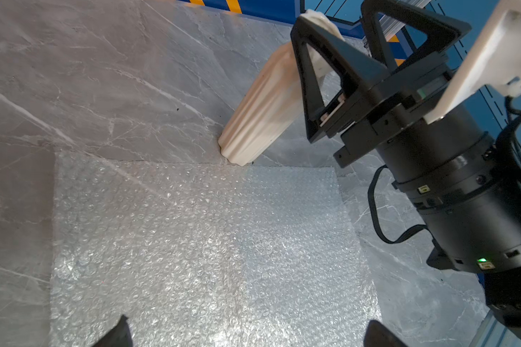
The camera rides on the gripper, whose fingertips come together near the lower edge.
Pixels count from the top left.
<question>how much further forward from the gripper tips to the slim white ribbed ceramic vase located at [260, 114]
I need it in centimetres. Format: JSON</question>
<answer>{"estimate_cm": 21.4}</answer>
